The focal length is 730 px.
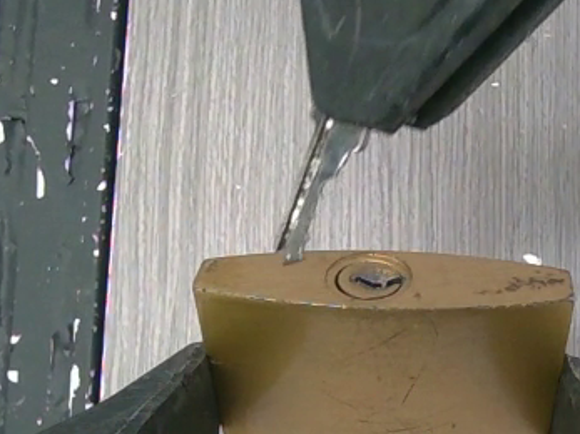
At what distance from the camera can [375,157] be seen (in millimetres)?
329

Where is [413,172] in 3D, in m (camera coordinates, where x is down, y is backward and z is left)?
(-0.020, -0.324, -0.056)

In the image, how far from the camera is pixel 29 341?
1.130 feet

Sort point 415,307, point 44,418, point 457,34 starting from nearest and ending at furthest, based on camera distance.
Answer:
point 457,34
point 415,307
point 44,418

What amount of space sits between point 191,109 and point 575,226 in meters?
0.183

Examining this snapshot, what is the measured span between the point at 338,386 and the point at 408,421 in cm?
1.5

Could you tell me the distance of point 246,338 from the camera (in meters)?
0.130

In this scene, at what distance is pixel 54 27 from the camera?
37.0 cm

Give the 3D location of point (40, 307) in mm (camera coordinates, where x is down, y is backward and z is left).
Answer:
(43, -346, 112)

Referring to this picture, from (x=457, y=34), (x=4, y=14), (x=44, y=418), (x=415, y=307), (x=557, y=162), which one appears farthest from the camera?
(x=4, y=14)

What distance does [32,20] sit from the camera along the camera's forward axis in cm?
37.2

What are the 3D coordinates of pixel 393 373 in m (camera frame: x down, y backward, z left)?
(0.028, -0.126, -0.019)

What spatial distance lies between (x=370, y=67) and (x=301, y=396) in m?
0.066

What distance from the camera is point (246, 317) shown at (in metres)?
0.128

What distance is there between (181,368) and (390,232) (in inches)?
7.81

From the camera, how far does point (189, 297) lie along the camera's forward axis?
0.334m

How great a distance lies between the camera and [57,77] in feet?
1.199

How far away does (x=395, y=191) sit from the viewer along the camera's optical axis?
0.324 m

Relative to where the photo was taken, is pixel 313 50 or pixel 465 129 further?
pixel 465 129

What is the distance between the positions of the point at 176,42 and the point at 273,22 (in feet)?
0.152

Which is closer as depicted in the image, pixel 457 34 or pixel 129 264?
pixel 457 34

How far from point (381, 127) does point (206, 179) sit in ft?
0.821
